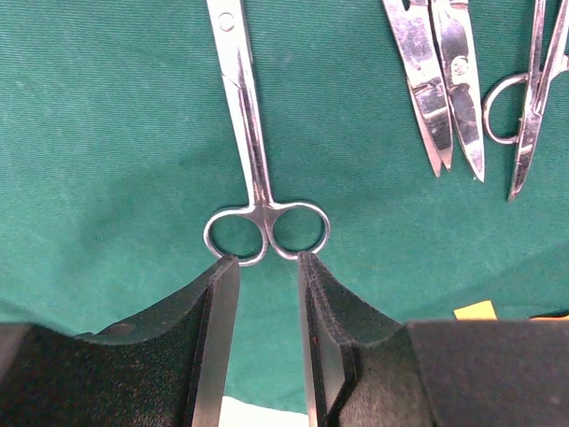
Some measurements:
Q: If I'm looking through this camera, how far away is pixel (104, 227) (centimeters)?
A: about 15.7 centimeters
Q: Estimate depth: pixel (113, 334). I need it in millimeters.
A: about 69 millimeters
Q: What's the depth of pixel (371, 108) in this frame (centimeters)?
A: about 13.1 centimeters
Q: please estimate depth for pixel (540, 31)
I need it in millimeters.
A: about 115 millimeters
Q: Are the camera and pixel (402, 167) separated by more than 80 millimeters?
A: yes
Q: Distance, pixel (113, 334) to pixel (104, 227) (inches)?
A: about 4.0 inches
